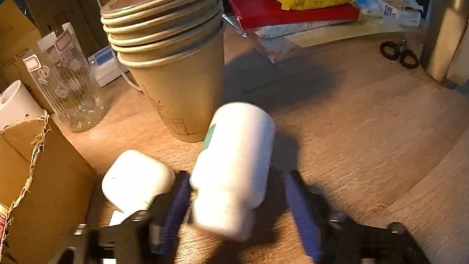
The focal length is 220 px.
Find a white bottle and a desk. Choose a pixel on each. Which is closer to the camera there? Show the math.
White bottle: pixel (232, 169), depth ≈ 10.2 cm
Desk: pixel (363, 141), depth ≈ 14.8 cm
Compare the depths: 10.2 < 14.8
Closer to the camera: white bottle
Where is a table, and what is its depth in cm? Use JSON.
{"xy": [381, 134], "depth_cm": 14.9}
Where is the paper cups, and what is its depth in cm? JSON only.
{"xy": [168, 47], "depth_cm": 9.9}
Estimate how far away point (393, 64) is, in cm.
20.9
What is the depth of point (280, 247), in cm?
10.7
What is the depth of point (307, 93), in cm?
19.0
